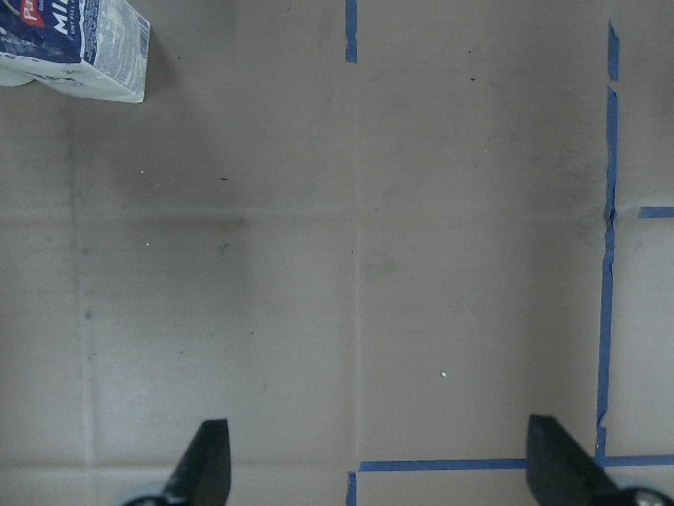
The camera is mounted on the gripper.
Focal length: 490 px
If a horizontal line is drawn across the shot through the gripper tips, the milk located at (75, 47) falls above it.
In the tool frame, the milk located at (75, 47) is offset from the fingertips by 184 mm to the left, 174 mm up and 171 mm forward.
